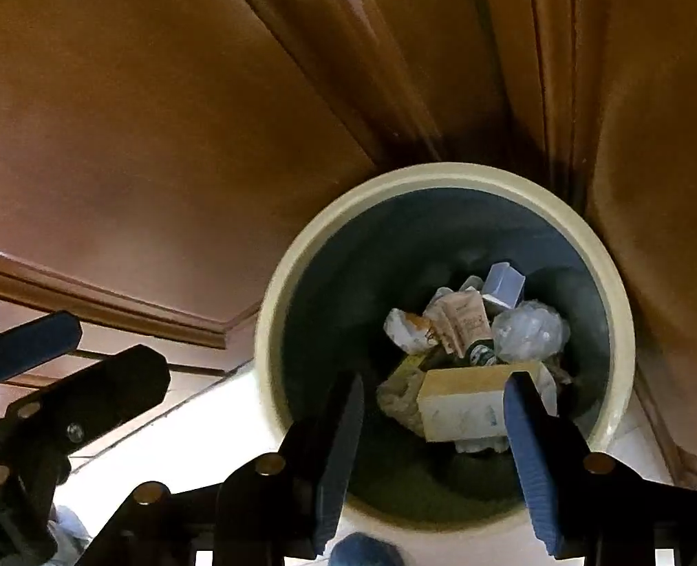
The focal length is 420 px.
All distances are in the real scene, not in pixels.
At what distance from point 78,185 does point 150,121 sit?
68mm

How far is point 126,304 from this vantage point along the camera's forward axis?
370 millimetres

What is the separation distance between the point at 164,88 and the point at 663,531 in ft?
0.895

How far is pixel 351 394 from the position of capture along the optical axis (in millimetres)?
109

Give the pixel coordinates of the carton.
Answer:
[462, 401]

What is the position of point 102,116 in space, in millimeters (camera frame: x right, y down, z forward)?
(-146, -92, 201)

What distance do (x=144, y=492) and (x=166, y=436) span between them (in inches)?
24.80

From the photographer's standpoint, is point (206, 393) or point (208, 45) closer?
point (208, 45)

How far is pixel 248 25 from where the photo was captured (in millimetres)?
193

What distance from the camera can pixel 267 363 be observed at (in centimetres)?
30.7

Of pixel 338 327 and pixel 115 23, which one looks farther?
pixel 338 327

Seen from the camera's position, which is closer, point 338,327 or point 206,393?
point 338,327

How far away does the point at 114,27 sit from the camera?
0.160 meters

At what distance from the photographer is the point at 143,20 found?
0.164 meters

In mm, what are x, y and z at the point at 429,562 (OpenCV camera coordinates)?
(76, 312, 395)

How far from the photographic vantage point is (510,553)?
0.360 meters

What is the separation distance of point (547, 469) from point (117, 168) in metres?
0.277

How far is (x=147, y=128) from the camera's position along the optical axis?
226 mm
